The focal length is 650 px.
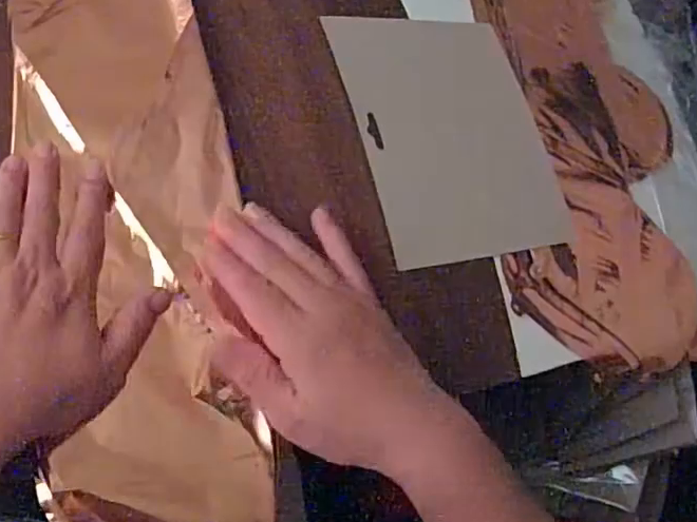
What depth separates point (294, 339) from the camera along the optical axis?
0.311 meters

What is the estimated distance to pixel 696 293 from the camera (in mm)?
554

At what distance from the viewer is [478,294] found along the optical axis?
1.426 ft

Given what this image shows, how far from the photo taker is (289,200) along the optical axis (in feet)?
1.277

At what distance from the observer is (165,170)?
362 millimetres

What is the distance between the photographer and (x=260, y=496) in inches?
13.07

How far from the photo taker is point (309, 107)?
0.418 metres

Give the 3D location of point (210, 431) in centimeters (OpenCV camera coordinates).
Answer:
(-7.1, 9.1, 33.3)

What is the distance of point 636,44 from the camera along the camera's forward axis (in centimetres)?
61.6

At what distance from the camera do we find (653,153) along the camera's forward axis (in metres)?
0.566
